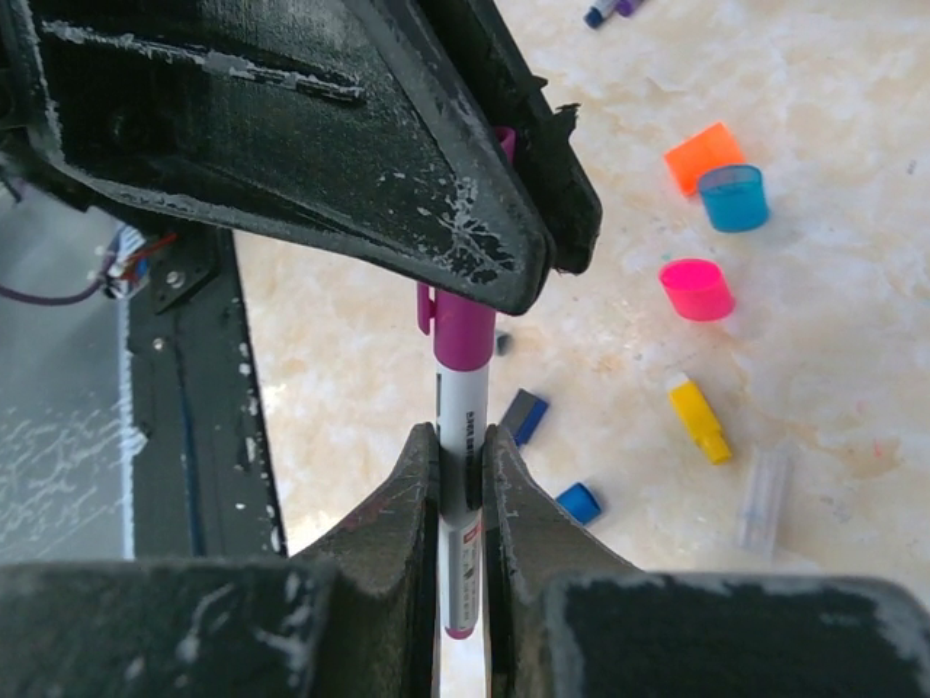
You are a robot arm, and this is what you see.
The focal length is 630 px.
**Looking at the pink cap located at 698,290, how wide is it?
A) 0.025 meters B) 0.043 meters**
A) 0.025 meters

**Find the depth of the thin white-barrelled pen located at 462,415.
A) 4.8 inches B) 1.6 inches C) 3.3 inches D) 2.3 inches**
A) 4.8 inches

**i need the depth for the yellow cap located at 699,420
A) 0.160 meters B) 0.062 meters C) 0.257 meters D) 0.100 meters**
C) 0.257 meters

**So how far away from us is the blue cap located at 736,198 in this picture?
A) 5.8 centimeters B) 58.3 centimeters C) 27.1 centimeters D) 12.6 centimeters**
C) 27.1 centimeters

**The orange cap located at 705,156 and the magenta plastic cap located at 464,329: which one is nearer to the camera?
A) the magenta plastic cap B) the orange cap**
A) the magenta plastic cap

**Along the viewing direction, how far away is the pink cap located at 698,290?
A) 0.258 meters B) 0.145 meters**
A) 0.258 meters

